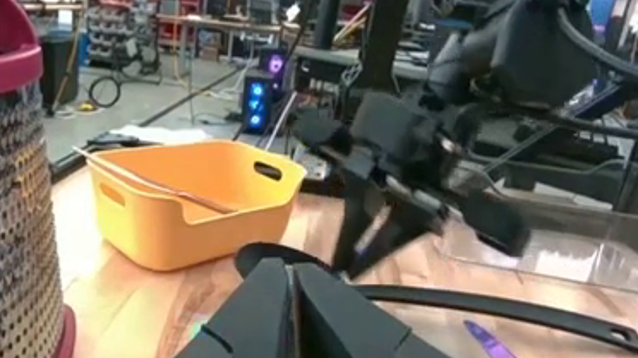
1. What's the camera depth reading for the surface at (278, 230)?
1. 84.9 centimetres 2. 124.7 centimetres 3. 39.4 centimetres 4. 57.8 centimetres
4. 57.8 centimetres
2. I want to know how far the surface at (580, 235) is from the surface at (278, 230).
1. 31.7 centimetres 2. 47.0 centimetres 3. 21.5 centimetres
1. 31.7 centimetres
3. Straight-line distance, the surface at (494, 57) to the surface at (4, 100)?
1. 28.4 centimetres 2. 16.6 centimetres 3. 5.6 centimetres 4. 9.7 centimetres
1. 28.4 centimetres
